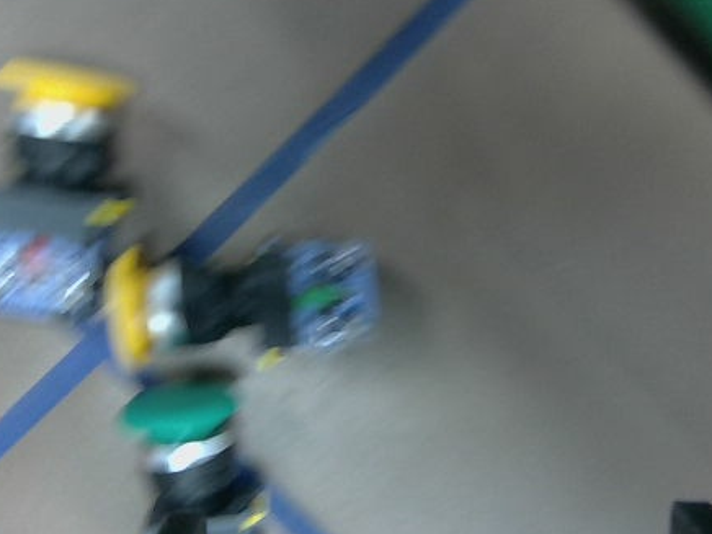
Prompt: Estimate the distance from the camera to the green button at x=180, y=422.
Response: 25.7 centimeters

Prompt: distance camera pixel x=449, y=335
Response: 27.1 centimeters

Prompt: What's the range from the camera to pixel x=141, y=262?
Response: 25.7 centimeters

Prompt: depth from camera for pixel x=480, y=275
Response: 27.0 centimeters

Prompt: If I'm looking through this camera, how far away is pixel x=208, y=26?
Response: 26.0 centimeters

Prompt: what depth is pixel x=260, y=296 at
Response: 25.0 centimeters

